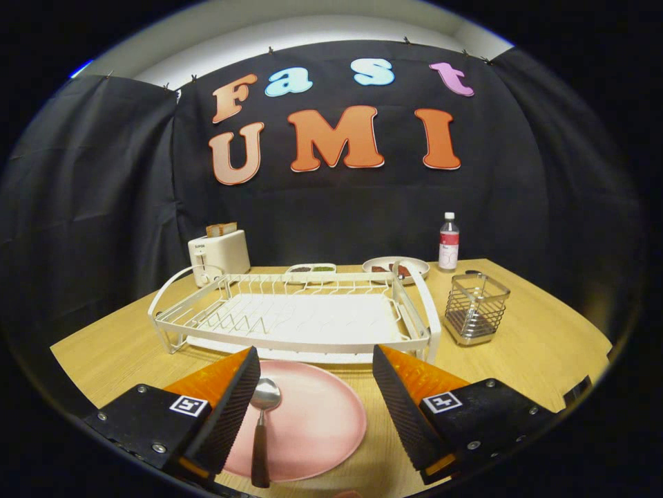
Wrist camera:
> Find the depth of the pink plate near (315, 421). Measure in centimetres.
about 15.5 centimeters
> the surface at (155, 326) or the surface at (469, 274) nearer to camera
the surface at (155, 326)
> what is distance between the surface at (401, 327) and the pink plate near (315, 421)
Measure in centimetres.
about 23.0 centimeters
